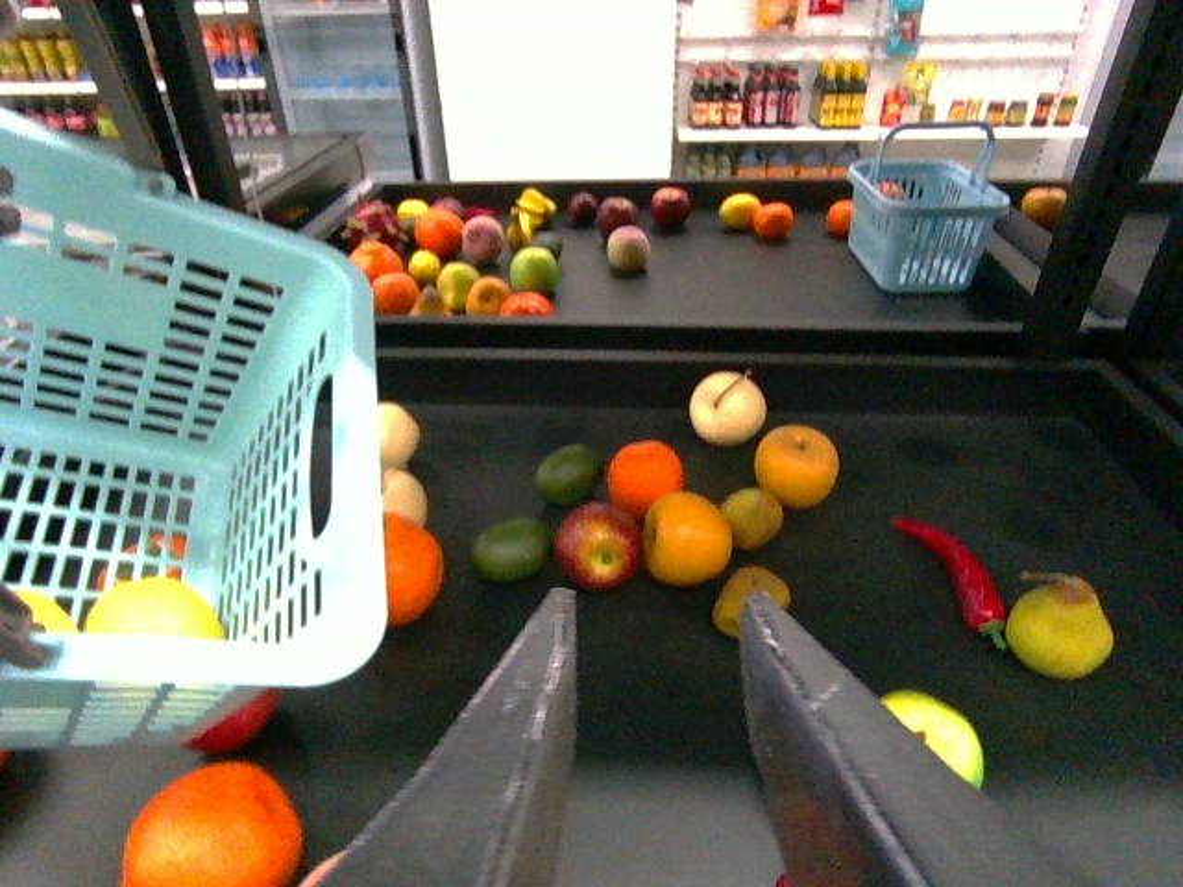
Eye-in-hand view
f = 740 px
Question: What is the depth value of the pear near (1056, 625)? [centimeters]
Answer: 56.4 centimeters

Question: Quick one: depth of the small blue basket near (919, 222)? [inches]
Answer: 45.4 inches

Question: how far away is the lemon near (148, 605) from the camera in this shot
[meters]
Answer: 0.401 meters

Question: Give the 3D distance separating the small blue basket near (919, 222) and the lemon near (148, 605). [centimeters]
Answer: 115.8 centimeters

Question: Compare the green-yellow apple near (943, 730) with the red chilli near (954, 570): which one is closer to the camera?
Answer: the green-yellow apple

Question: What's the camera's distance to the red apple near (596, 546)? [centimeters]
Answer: 66.4 centimeters

